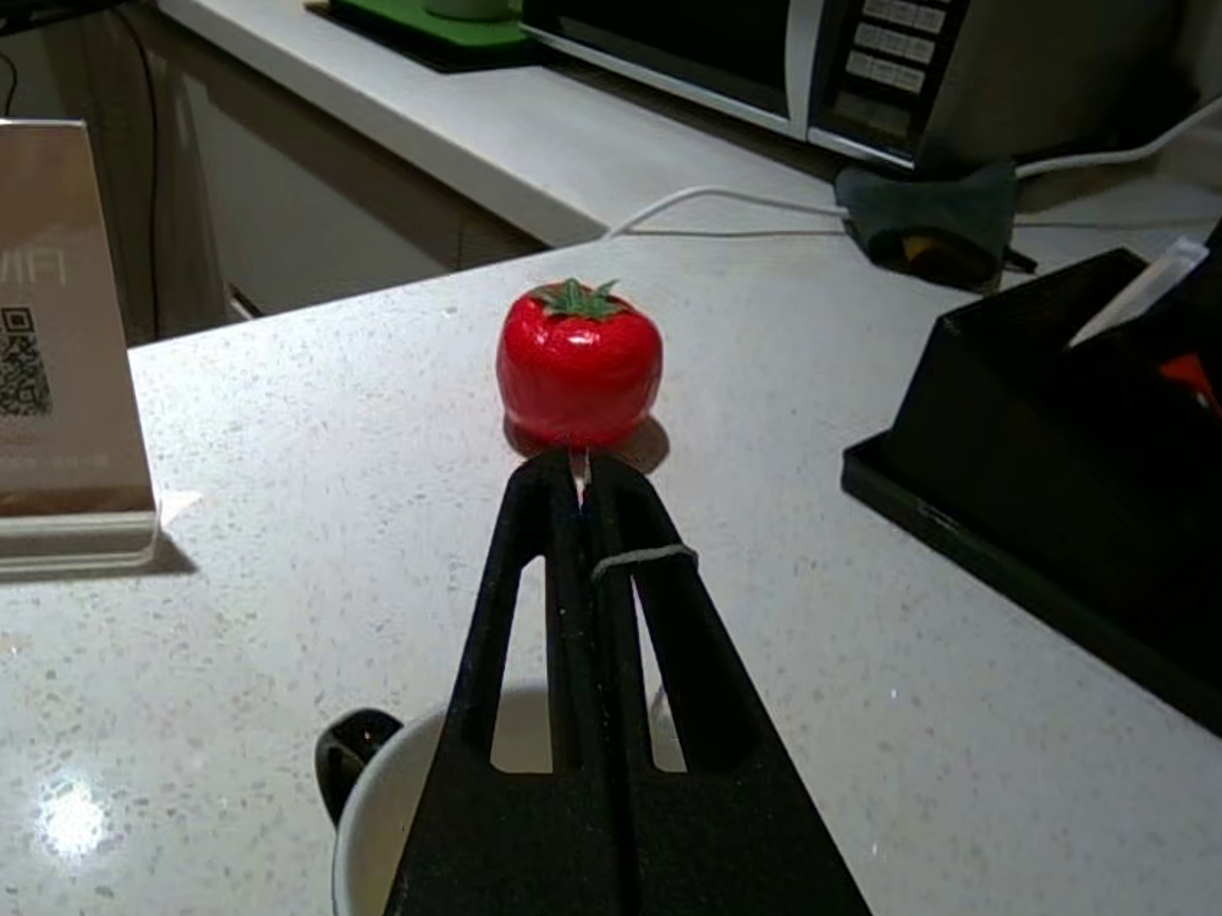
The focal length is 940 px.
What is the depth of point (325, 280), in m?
1.098
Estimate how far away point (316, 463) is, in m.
0.421
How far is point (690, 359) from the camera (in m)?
0.518
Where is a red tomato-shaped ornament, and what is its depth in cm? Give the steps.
Pixel: (583, 348)
Endpoints: (500, 355), (660, 371)
Size in pixels = sqrt((660 - 500)^2 + (371 - 355)^2) = 161 px
Real size ≈ 7.2 cm
Distance = focal length * real size / size in pixels = 940 * 7.2 / 161 = 42.0 cm
